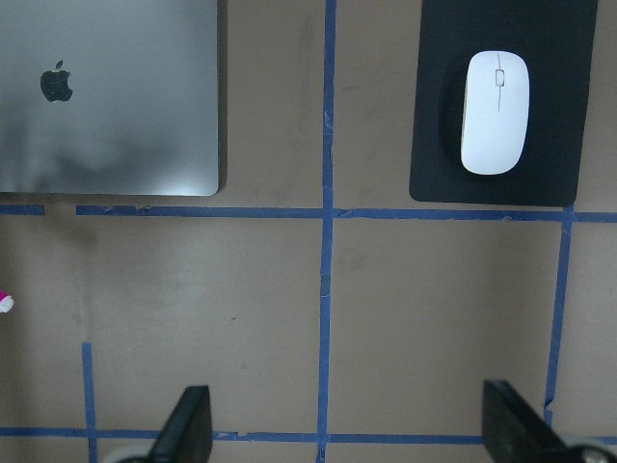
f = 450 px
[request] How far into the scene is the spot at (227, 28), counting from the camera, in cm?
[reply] 41.8 centimetres from the camera.
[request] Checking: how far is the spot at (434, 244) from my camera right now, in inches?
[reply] Depth: 17.6 inches.
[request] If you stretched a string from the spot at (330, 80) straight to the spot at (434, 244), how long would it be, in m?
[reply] Around 0.189 metres.
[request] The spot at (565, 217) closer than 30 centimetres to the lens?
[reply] no
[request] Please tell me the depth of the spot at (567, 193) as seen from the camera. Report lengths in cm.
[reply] Depth: 43.8 centimetres.
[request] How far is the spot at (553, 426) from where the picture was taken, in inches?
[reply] The depth is 18.6 inches.
